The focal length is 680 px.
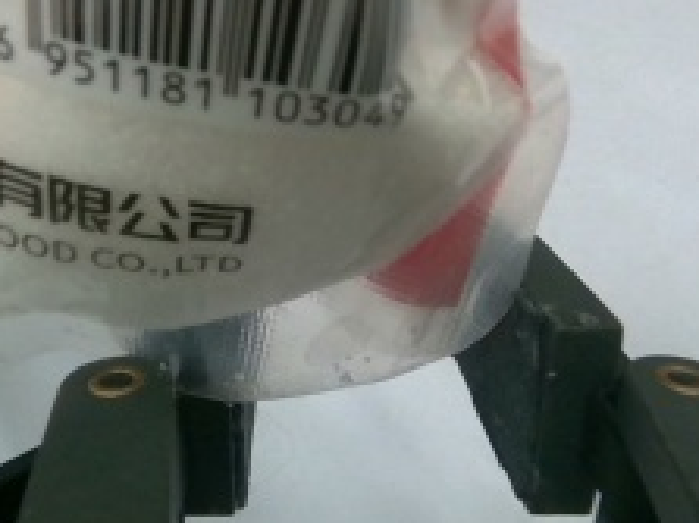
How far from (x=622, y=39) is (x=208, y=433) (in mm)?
193

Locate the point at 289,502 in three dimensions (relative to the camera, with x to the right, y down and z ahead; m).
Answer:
(-0.014, 0.055, 0.158)

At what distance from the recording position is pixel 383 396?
167mm

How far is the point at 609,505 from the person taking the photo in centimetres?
7.5

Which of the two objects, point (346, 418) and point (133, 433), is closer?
point (133, 433)

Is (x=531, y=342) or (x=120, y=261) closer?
(x=120, y=261)

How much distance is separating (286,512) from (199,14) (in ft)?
0.444

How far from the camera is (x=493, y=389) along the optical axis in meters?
0.090

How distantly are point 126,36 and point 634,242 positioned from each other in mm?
152

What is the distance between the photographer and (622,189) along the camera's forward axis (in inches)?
7.13

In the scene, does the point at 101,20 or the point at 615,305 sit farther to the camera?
the point at 615,305

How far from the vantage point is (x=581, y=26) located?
0.740 feet

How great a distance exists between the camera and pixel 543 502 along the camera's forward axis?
0.269 ft

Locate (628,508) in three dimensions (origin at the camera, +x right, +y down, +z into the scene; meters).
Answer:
(0.028, 0.025, 0.073)

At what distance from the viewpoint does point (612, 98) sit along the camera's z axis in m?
0.202

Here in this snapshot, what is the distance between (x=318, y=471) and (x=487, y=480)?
0.127 feet

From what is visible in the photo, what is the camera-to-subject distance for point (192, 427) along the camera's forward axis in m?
0.076
